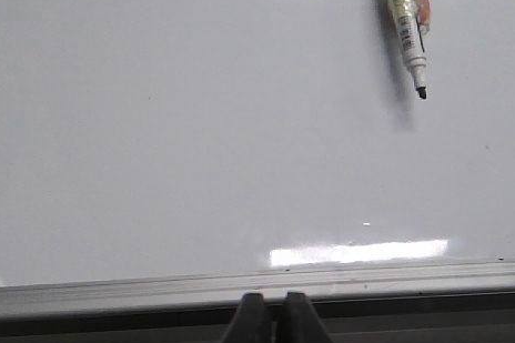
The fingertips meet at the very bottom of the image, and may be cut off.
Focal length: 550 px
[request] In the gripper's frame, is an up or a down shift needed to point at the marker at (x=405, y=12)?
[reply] You'd move up.
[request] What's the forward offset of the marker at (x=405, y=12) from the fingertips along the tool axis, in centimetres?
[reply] 27.4 centimetres more.
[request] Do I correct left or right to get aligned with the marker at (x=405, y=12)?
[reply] I'd say right.
